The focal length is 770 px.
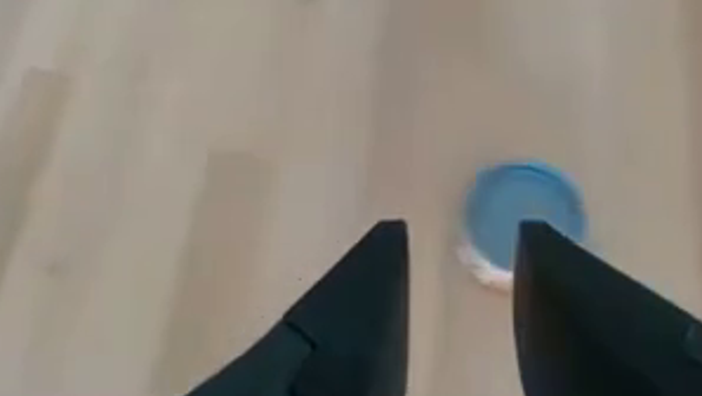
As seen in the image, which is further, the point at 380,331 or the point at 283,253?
the point at 283,253

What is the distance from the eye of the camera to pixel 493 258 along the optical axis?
15.21 inches

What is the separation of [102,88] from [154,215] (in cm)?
9.8

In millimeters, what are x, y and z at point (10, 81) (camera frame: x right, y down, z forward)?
(-217, -75, 481)

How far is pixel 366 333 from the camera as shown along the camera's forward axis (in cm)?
7.2

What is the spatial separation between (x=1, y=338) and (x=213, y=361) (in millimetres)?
116

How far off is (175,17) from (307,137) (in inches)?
5.12

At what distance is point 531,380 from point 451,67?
15.32 inches

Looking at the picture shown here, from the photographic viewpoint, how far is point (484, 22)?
48.2 cm

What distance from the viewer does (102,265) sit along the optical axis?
0.426 meters

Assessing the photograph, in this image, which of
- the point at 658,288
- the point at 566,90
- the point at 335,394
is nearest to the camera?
the point at 335,394

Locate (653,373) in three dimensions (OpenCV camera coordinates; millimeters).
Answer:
(26, 15, 65)

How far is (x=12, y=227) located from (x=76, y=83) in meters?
0.099

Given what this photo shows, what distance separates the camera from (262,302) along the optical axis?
1.353ft

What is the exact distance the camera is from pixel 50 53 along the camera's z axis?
489mm

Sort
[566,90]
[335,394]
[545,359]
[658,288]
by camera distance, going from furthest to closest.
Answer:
[566,90] > [658,288] > [545,359] > [335,394]

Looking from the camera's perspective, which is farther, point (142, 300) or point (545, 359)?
point (142, 300)

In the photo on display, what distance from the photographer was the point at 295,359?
67mm

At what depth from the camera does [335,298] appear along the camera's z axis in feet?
0.262

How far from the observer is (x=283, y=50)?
479mm

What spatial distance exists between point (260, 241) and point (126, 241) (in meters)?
0.076

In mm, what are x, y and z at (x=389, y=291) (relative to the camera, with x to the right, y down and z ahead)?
(4, 10, 83)
